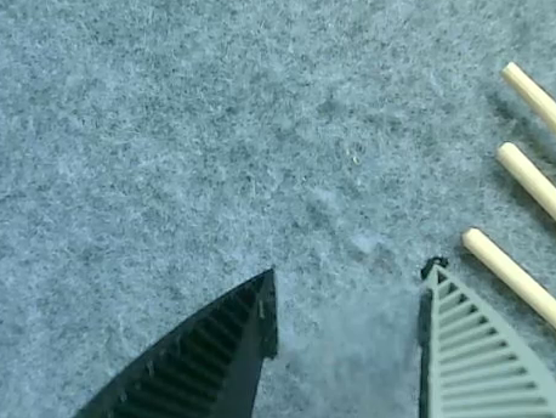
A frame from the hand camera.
Q: Guess how far pixel (x=419, y=140) is from the lens. Use a full sentence.
A: The estimated depth of pixel (x=419, y=140) from the camera is 14.9 cm.
Q: what depth is pixel (x=143, y=21) at
Use a full sentence.
A: Along the camera's viewing axis, pixel (x=143, y=21) is 16.1 cm out.
Q: What's the distance to pixel (x=134, y=30) from the camera position? Use a full sentence.
A: In camera coordinates, pixel (x=134, y=30) has a depth of 16.1 cm.
Q: Can you estimate how far pixel (x=134, y=30) is from pixel (x=180, y=193)? Use a full sentence.
A: The actual distance between pixel (x=180, y=193) and pixel (x=134, y=30) is close to 5.0 cm.
Q: Pixel (x=301, y=221) closer than 8 cm to the lens? Write 1 for yes and 0 for no.
A: 0
